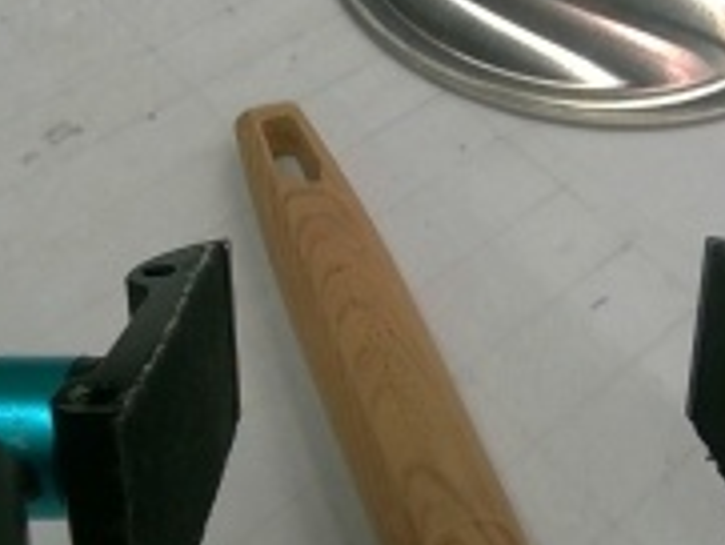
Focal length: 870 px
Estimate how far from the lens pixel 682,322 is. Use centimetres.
17.3
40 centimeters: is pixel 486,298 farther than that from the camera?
No.
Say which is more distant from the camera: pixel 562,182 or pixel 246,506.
pixel 562,182
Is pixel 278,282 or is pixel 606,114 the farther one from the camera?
pixel 606,114
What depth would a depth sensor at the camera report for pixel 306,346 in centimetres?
15.6
